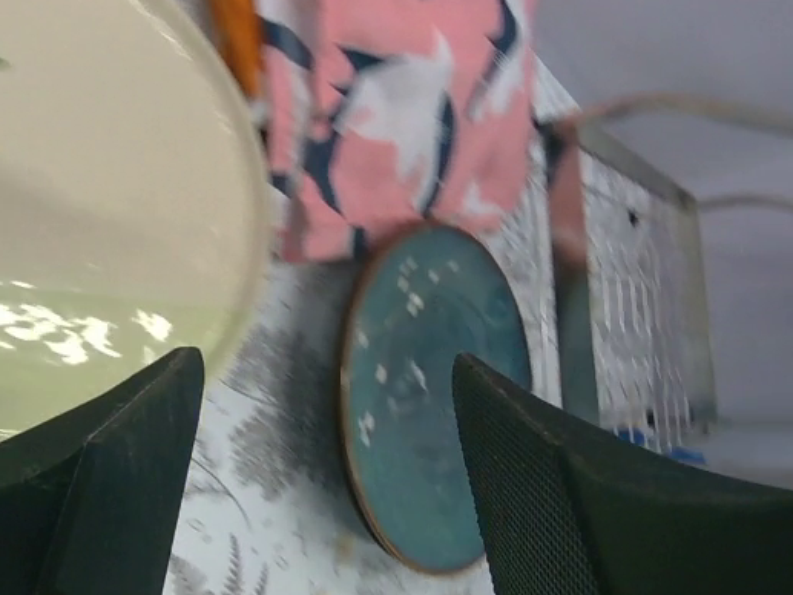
(1) To land on the dark teal plate at x=434, y=301, should the cream plate at x=59, y=206 move up or down on screen?
[1] down
[2] up
Solution: [1]
(2) Pick farther or closer: relative to the camera, which way must the dark teal plate at x=434, y=301 move to reach the cream plate at x=59, y=206?
[1] farther
[2] closer
Solution: [2]
(3) Keeping the gripper fixed, which way in the image must the cream plate at x=59, y=206 be moved to line up with it: left or right?
[1] right
[2] left
Solution: [1]
(4) Left or right: which way does the cream plate at x=59, y=206 travel to reach the dark teal plate at x=434, y=301 in this shot?
[1] left
[2] right
Solution: [2]
